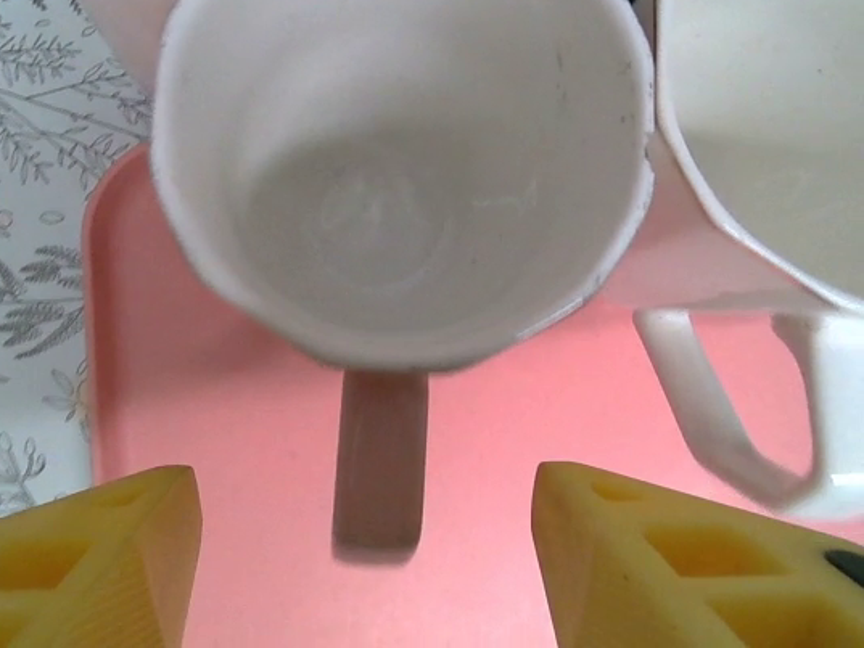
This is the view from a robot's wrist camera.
**Question:** gripper has to go left to reach the pink tray at (237, 504)?
**Answer:** Yes

**Question:** How far is the pink tray at (237, 504) in front of your fingers, counting only the direction they point? Reply in plain English.
**Answer:** Only counting the approach direction, the pink tray at (237, 504) is forward of the fingertip plane by 7.4 centimetres.

